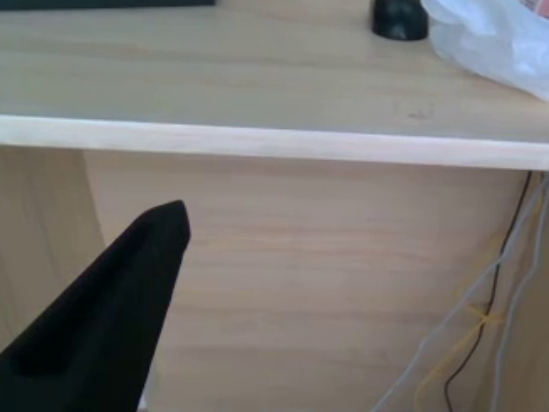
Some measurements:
[request] Of the spot at (237, 261) and the counter at (165, 79), which one is farther from the camera?
a) the counter at (165, 79)
b) the spot at (237, 261)
[reply] b
[request] What's the extra depth of the spot at (259, 279) beyond the spot at (113, 399)?
a) 59.4 inches
b) 36.7 inches
c) 22.7 inches
[reply] b
[request] What is the depth value of the spot at (328, 330)?
a) 22.8 inches
b) 79.7 inches
c) 42.7 inches
d) 149.0 inches
[reply] c
[request] Taking depth into account, what's the distance between the spot at (528, 316) and the counter at (165, 79)?
a) 54.4 inches
b) 30.0 inches
[reply] b
[request] Camera distance of the spot at (528, 316)?
a) 19.0 inches
b) 34.8 inches
[reply] b
